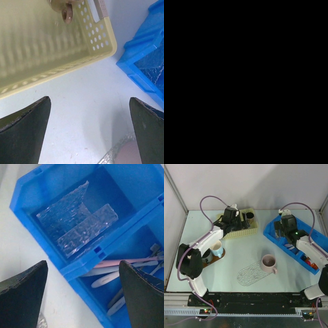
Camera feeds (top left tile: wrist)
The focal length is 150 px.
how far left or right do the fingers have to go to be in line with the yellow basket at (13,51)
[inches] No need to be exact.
5 inches left
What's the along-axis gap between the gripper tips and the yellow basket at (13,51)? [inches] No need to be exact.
5 inches
